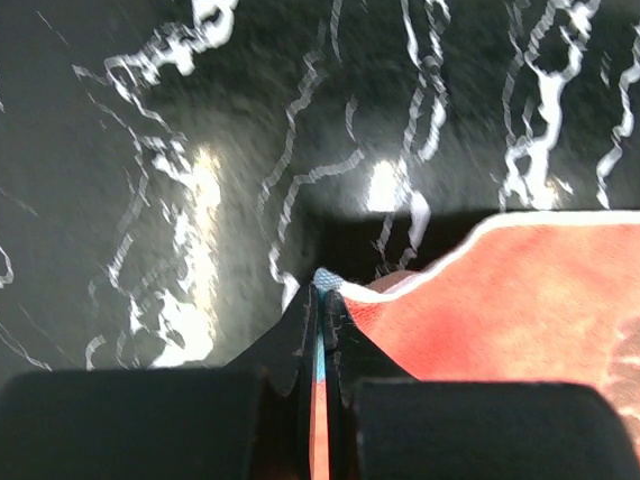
[request] Please tell me the depth of the surface at (430, 150) as seen from the camera.
(A) 331 mm
(B) 199 mm
[reply] (B)
[request] Does the surface at (203, 250) lie beyond 100 mm of the camera?
(A) Yes
(B) No
[reply] (A)
[request] Compare the surface at (70, 64) with the surface at (340, 319): which one is closer to the camera?
(A) the surface at (340, 319)
(B) the surface at (70, 64)
[reply] (A)
[request] Tell me the distance from the viewpoint to the surface at (168, 139).
(A) 192 mm
(B) 71 mm
(C) 117 mm
[reply] (A)
[request] what depth is the surface at (201, 182) at
(A) 414 mm
(B) 198 mm
[reply] (B)
[request] I want to know how far the surface at (410, 221) is from the surface at (168, 139).
(A) 184 mm
(B) 116 mm
[reply] (B)
[request] Distance of the surface at (430, 150) relative to the surface at (340, 319)?
(A) 72 mm
(B) 189 mm
(C) 117 mm
[reply] (C)
